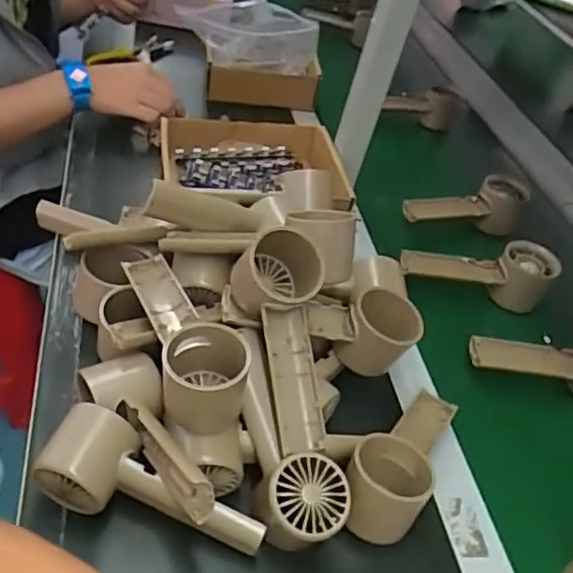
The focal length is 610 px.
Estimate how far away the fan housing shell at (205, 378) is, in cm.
41.5
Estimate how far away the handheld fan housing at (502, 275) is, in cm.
64.5
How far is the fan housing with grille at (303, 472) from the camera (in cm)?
42.9
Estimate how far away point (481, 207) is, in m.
0.705
